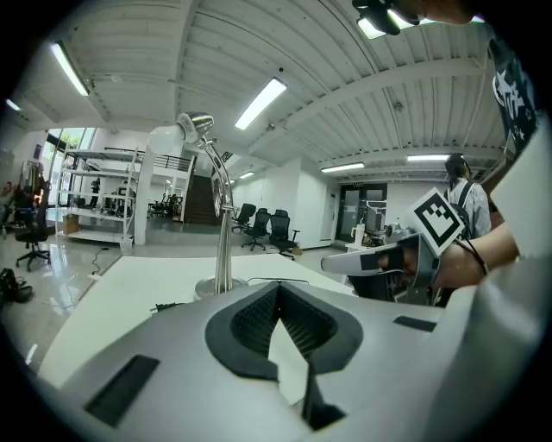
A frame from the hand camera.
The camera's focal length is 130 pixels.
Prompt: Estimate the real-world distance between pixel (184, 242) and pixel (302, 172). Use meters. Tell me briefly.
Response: Pixel (184, 242) and pixel (302, 172) sit about 3.62 metres from each other.

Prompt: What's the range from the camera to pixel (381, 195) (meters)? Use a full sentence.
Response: The distance from the camera to pixel (381, 195) comes out to 3.83 metres.

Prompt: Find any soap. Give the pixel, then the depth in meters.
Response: I can't find the soap in this picture.

